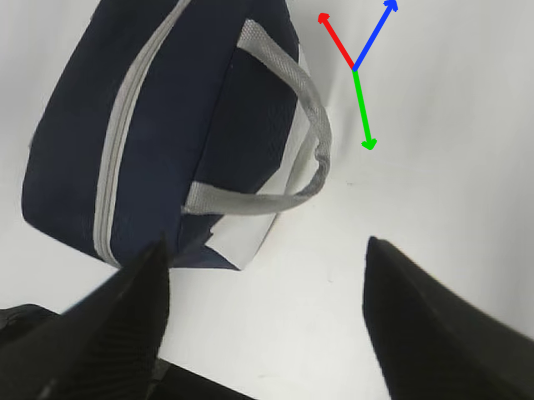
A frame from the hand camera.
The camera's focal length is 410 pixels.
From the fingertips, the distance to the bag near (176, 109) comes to 16.0 cm.
